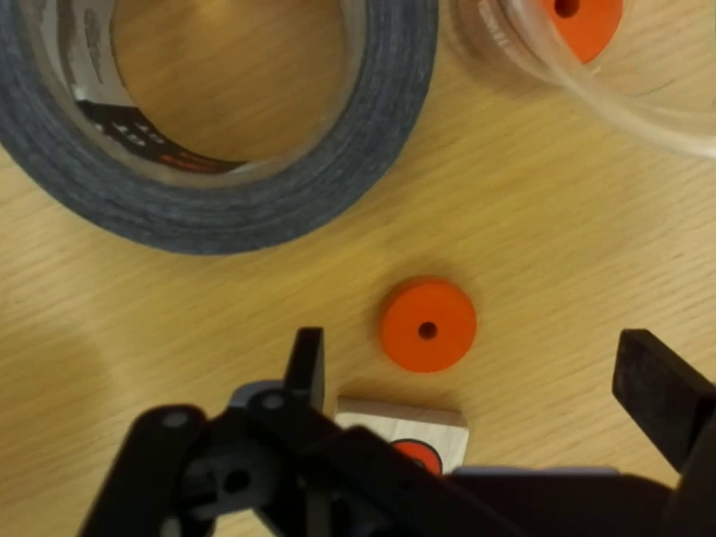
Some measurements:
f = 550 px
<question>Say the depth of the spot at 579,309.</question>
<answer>215 mm</answer>
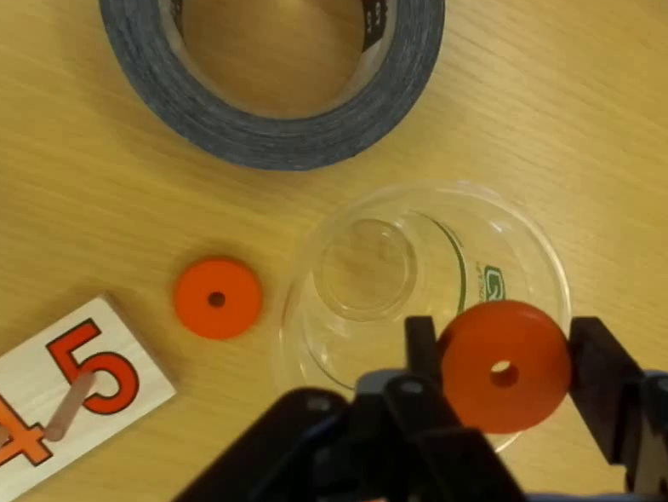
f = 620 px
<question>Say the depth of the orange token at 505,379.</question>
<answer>162 mm</answer>
